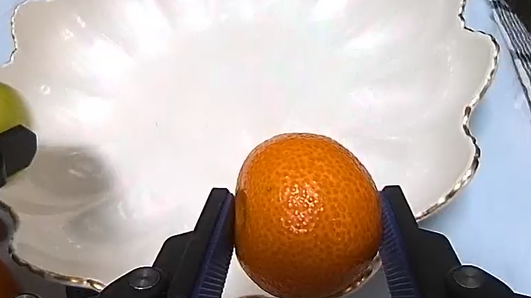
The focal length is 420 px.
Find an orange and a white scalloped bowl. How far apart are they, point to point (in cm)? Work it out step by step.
Orange: pixel (307, 219), depth: about 9.6 cm
White scalloped bowl: pixel (239, 25), depth: about 29.1 cm
Offset in the image plane: about 8.8 cm
Depth offset = 29.1 - 9.6 = 19.5 cm
Straight-line distance = sqrt(offset in the image plane^2 + depth offset^2) = sqrt(8.8^2 + 19.5^2) = 21.4 cm
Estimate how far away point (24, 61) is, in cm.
22.6
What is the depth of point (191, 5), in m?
0.297
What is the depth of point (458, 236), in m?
0.191
